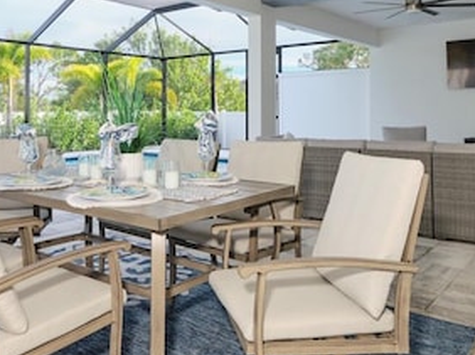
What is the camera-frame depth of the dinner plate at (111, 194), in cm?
206.5
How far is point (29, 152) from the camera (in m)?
2.664
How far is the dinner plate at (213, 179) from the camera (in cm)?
248.0
